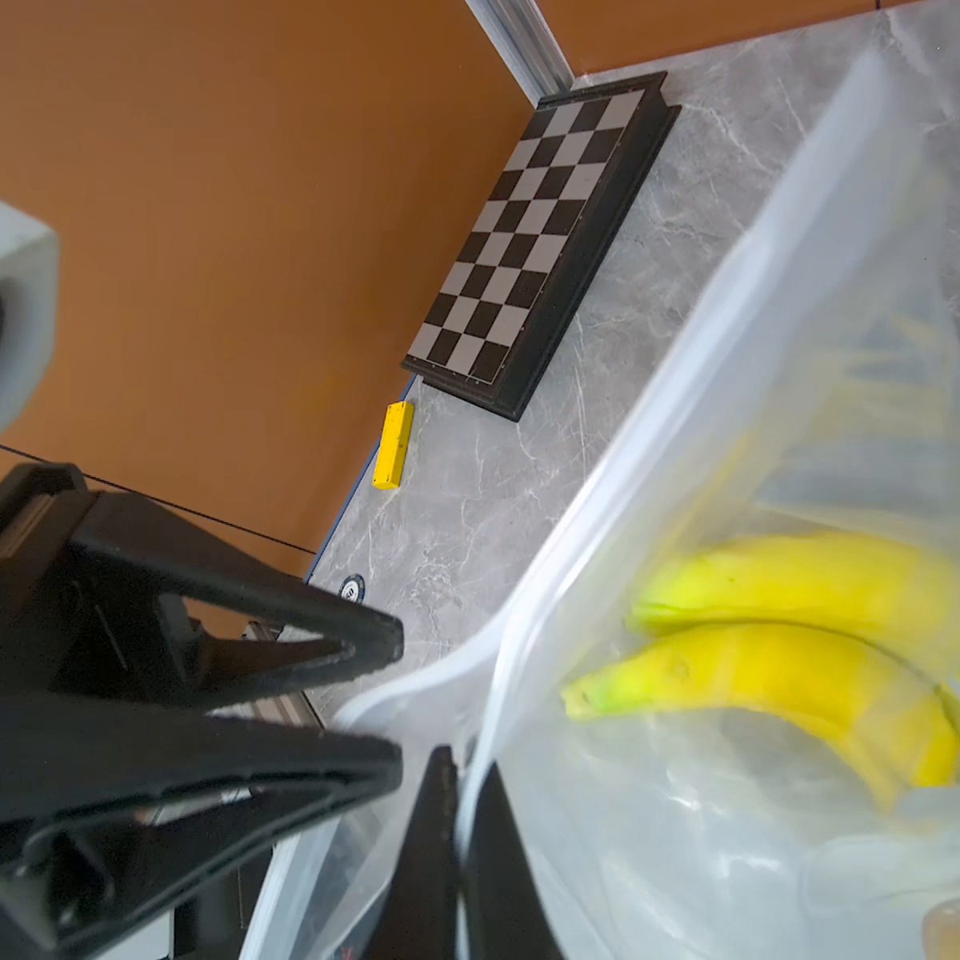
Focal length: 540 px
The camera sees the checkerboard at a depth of 507 mm.
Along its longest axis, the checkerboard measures 317 mm.
